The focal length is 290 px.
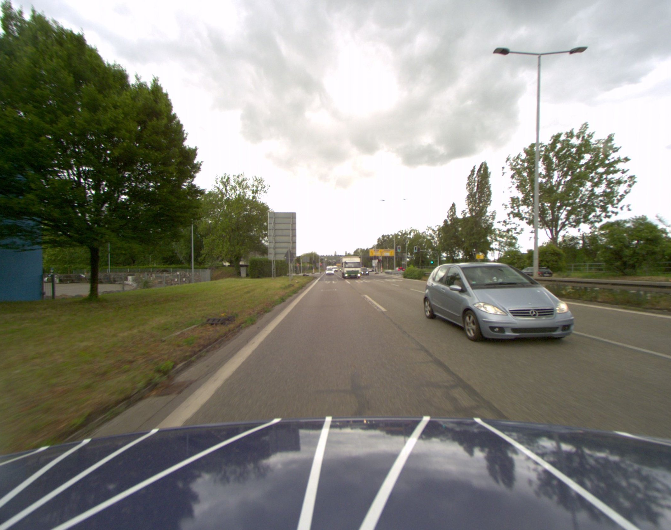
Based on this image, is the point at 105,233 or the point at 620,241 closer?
the point at 105,233

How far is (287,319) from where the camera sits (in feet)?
31.1

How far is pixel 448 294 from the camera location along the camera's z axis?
6.98 metres

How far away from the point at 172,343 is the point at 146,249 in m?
9.73

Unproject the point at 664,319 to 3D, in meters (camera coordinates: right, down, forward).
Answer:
(8.51, 1.42, 7.70)

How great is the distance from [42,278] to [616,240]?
42032 millimetres

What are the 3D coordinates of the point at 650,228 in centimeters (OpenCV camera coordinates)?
(2680, -309, 2550)

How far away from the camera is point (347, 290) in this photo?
19.4 metres

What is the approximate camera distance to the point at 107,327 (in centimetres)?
740

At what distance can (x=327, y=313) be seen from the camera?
1016 cm

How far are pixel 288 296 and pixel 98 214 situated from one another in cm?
898

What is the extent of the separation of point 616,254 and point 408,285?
22.5 metres

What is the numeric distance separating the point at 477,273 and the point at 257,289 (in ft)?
48.0

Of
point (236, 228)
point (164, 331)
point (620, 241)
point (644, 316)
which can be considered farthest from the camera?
point (236, 228)

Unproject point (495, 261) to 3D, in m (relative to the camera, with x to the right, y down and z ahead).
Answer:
(32.99, -0.52, 61.02)

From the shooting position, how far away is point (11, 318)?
861 cm

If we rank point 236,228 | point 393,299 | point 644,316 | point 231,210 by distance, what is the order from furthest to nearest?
point 236,228, point 231,210, point 393,299, point 644,316

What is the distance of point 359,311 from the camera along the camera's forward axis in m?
10.4

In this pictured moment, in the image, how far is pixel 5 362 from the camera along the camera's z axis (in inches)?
184

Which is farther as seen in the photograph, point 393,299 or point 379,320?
point 393,299

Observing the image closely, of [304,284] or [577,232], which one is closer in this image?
[304,284]

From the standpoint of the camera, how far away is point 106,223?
32.1 ft

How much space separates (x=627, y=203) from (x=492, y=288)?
144 ft
